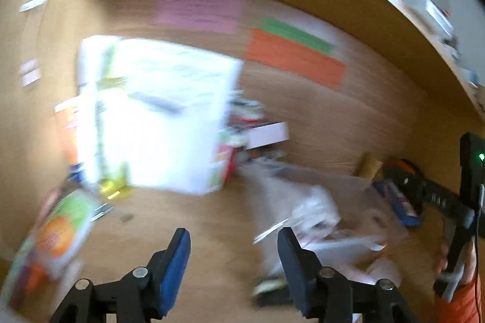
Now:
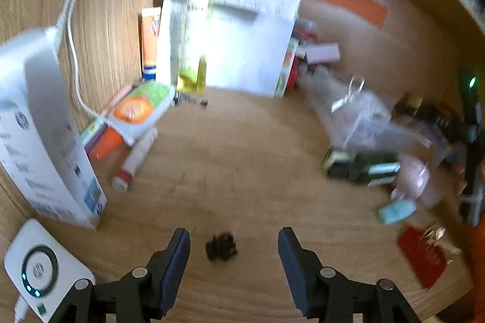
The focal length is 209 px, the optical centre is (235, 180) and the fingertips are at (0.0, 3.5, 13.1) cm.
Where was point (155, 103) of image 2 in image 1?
[76, 224]
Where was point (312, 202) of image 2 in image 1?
out of view
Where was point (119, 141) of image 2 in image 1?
[43, 279]
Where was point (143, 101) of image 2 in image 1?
[64, 223]
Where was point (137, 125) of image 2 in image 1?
[60, 256]
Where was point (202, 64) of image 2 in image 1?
[124, 169]
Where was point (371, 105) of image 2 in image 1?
[314, 214]
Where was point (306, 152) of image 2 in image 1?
[234, 276]
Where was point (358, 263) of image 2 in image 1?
out of view
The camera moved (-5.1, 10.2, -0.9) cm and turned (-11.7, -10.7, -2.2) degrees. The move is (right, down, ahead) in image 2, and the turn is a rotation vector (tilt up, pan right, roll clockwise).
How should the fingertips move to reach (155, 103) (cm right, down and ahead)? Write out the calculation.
Match in image 1: (76, 224)
Lens distortion: too large to triangulate
Estimated depth: about 23.1 cm
Right of the camera: about -9.9 cm
Down from the camera: about -9.5 cm
From the fingertips = (right, down, depth) - fingertips = (-9.9, -9.5, 23.1) - (0.0, 3.5, 13.1) = (-9.9, -13.0, 10.0) cm
If I closed now, would that point be between the fingertips? no
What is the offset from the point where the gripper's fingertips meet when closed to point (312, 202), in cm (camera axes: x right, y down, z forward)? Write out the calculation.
Match in image 1: out of view, so can't triangulate
Estimated depth: about 19.6 cm
Right of the camera: about 7.6 cm
Down from the camera: about 2.2 cm
From the fingertips = (right, down, depth) - fingertips = (7.6, 2.2, 19.6) - (0.0, 3.5, 13.1) = (7.6, -1.3, 6.5) cm
If I closed now, would that point be between the fingertips? no
